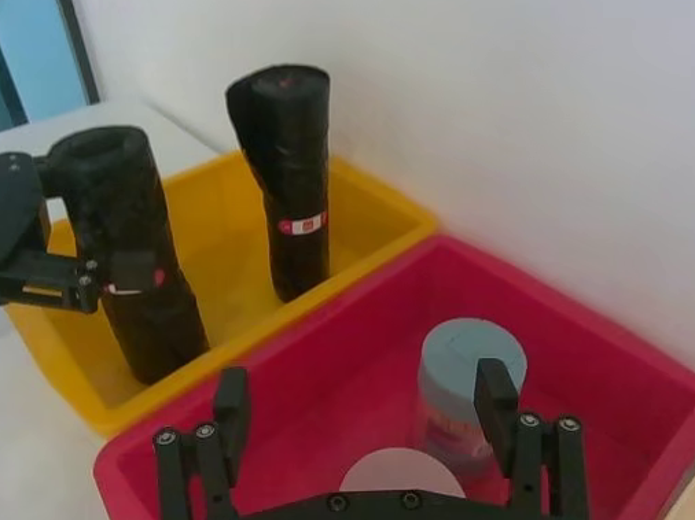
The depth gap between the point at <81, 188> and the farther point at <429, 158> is 12.0 cm.
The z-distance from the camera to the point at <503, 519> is 10.5 cm.
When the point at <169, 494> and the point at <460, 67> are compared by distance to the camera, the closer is the point at <169, 494>.
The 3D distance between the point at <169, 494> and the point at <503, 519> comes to 7.6 cm.
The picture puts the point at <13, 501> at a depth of 28.3 cm.
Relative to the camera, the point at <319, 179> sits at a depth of 33.0 cm.
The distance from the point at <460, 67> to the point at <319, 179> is 10.5 cm.
